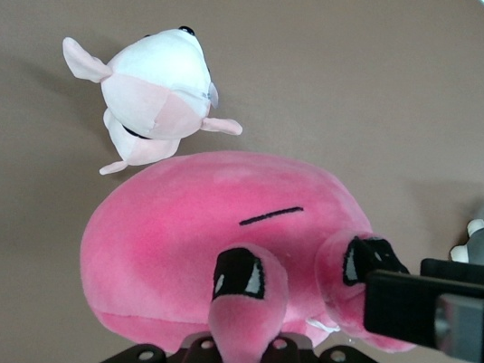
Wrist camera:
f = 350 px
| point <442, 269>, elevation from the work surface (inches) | 15.4 |
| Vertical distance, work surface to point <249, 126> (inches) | 0.0 |
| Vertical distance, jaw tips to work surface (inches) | 14.2 |
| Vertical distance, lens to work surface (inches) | 19.8 |
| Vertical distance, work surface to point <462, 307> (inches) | 17.2 |
